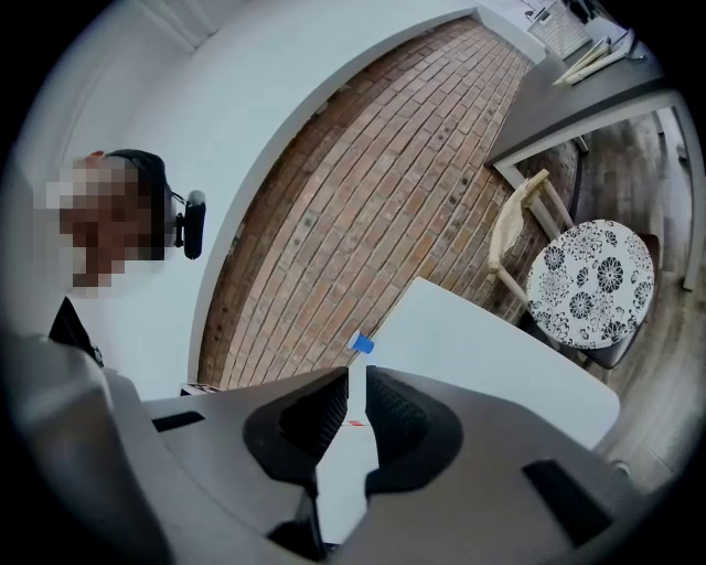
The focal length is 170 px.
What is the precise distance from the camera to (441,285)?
0.679m

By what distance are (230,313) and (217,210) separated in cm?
50.4

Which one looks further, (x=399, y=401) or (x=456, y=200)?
(x=456, y=200)

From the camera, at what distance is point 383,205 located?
61.9 cm

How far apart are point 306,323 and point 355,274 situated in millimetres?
317

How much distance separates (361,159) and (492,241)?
571 mm

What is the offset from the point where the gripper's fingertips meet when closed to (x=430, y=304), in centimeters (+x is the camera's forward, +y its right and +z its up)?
(35.2, 22.4, 0.1)

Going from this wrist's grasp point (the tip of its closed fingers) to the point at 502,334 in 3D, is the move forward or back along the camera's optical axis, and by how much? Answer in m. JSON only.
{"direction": "forward", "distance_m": 0.104}

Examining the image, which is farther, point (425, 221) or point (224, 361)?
point (224, 361)

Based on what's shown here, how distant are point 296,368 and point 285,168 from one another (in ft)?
3.069

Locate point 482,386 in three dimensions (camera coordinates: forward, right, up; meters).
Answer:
(0.193, 0.191, -0.152)

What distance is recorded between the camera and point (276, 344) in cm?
75.3

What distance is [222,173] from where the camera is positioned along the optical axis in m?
0.460

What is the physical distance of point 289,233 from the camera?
0.645m

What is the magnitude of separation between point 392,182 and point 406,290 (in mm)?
449

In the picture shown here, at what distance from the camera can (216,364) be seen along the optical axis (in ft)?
2.640

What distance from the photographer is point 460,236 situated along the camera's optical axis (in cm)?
63.8

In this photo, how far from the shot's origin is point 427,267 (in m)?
0.665

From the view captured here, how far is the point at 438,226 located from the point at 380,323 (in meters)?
0.484

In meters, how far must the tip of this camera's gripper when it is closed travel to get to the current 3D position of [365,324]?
0.626

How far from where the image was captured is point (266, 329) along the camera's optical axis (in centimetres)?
73.7

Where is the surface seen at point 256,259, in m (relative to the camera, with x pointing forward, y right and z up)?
(0.669, -0.440, 0.115)

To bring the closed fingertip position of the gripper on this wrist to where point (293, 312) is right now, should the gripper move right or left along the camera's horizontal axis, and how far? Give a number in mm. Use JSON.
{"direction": "left", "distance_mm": 270}

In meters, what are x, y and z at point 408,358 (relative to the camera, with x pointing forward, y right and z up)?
(0.411, 0.139, -0.191)

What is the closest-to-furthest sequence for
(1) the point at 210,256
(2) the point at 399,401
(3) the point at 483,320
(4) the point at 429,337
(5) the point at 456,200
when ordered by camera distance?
1. (2) the point at 399,401
2. (3) the point at 483,320
3. (4) the point at 429,337
4. (1) the point at 210,256
5. (5) the point at 456,200

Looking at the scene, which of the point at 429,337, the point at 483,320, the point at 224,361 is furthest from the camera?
the point at 224,361

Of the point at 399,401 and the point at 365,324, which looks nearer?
the point at 399,401
